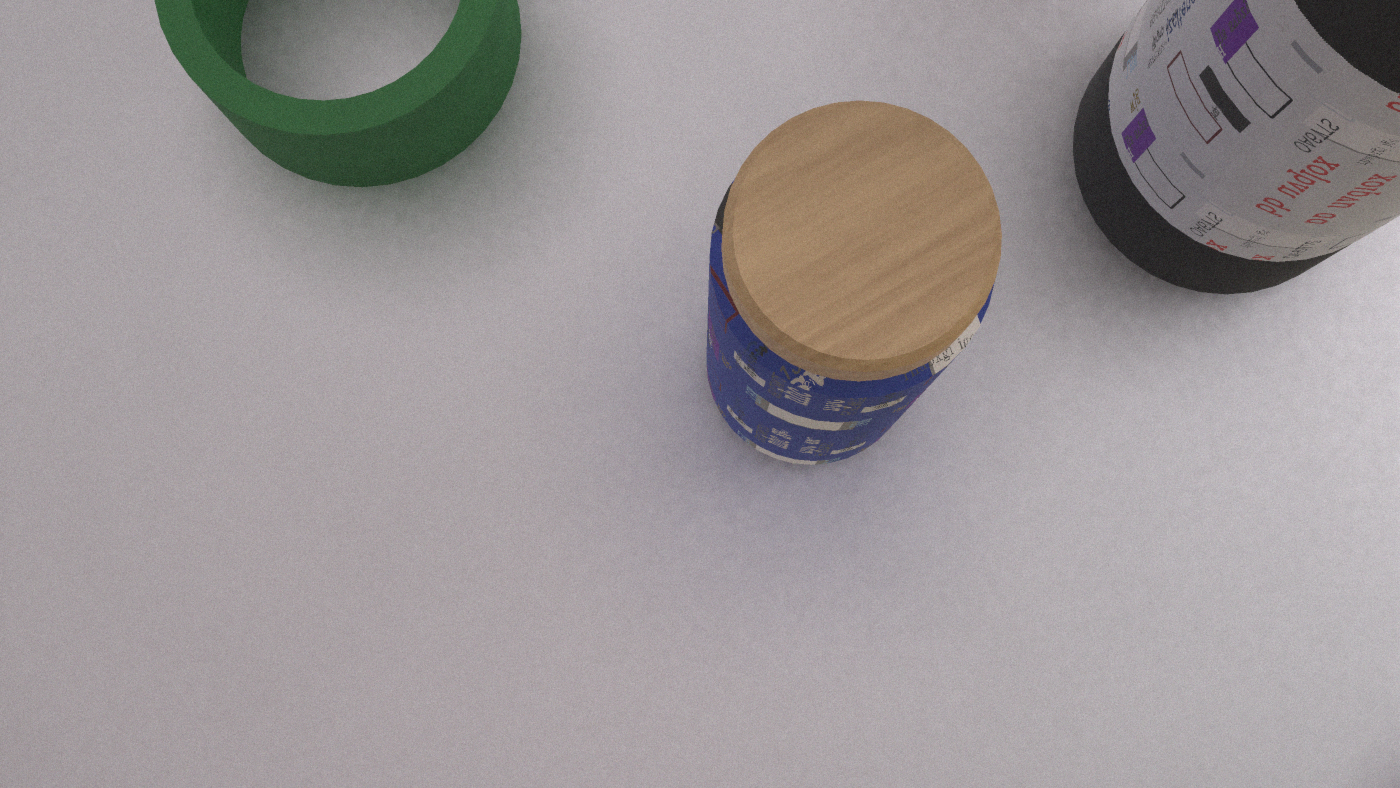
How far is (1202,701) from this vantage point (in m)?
0.43

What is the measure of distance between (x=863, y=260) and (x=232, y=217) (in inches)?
9.19

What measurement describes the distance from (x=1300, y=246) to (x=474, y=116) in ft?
0.76

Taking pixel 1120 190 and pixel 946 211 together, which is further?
pixel 1120 190

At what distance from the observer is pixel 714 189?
45.1cm

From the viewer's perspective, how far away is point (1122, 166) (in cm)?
41.3

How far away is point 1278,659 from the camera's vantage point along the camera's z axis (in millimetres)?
430

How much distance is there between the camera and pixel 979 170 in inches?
11.75

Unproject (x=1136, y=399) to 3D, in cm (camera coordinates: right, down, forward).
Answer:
(12.8, 0.2, 44.2)

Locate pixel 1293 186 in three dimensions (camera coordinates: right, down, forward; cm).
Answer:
(13.9, -4.9, 35.2)

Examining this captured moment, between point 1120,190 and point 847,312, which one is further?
point 1120,190

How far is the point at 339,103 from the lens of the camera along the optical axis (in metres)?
0.41

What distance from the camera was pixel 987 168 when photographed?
45.3 centimetres

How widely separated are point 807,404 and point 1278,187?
0.13 meters

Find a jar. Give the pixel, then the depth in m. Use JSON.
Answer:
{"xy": [845, 277], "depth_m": 0.294}

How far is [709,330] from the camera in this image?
14.49 inches

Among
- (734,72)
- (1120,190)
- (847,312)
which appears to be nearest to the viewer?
(847,312)

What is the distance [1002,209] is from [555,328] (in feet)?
0.45
